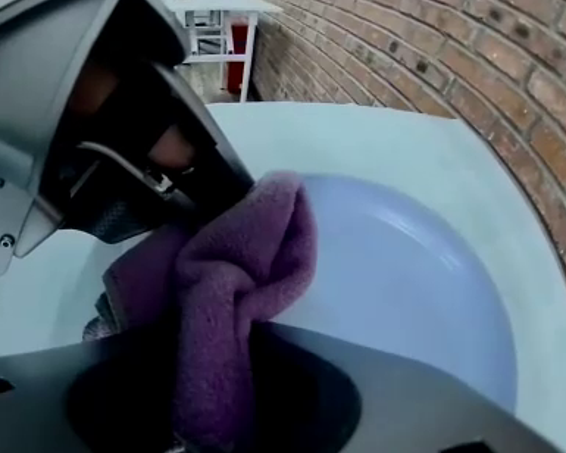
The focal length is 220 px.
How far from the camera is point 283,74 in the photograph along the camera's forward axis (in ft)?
3.48

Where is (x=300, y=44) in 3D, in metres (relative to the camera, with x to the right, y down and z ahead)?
(0.124, -0.805, 0.839)

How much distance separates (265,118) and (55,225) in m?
0.22

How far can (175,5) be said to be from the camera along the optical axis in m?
0.58

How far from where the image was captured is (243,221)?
3.90 inches

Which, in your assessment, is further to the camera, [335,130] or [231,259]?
[335,130]

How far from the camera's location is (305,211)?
4.58 inches

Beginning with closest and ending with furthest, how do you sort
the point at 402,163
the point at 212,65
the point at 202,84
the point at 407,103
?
the point at 402,163, the point at 407,103, the point at 202,84, the point at 212,65

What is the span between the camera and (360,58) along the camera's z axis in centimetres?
57.7

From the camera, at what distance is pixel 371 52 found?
0.53 m

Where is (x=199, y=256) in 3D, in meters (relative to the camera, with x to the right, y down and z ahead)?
(-0.037, 0.014, 0.096)

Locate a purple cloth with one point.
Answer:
(233, 271)

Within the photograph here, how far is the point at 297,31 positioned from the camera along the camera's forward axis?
825 mm

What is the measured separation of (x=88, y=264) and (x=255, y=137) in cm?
17.7

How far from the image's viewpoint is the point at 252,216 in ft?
0.33

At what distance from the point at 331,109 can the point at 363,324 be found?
0.784 feet

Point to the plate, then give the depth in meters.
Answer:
(422, 277), 0.158 meters

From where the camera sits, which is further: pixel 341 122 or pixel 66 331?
pixel 341 122

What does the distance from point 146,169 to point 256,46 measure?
5.891 ft
